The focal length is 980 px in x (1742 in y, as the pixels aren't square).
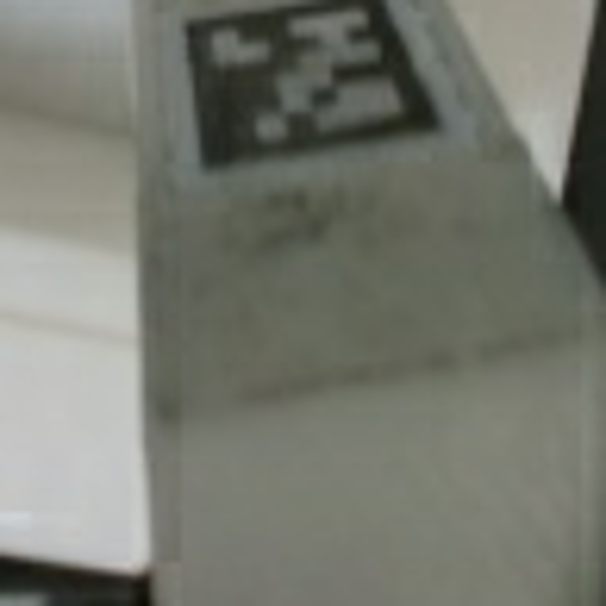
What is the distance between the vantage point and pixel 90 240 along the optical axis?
131 millimetres

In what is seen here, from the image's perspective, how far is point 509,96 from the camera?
0.132 m

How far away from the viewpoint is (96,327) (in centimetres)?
13.2

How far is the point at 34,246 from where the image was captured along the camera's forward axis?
12.8cm

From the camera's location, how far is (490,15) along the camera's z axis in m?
0.129

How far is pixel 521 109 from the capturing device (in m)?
0.133
